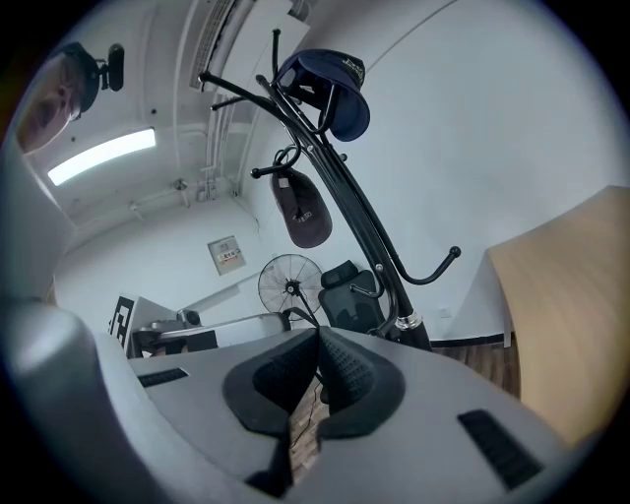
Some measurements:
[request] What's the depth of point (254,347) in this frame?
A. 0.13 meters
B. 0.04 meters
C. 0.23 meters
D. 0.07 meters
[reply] D.
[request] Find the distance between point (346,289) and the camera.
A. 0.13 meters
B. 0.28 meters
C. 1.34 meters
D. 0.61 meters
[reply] C.
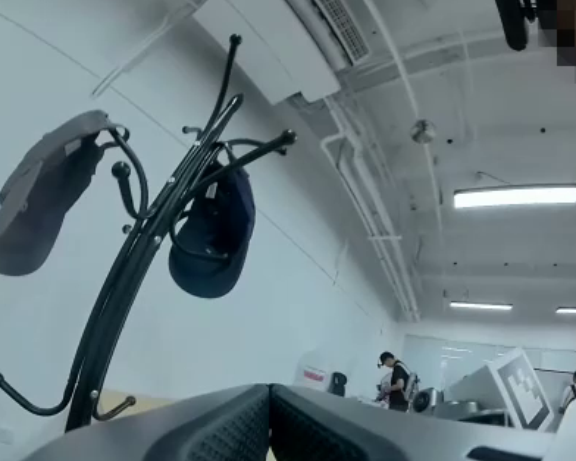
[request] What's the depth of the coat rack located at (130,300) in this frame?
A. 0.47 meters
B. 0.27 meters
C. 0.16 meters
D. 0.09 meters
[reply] B.
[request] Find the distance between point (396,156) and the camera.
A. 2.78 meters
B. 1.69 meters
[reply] A.
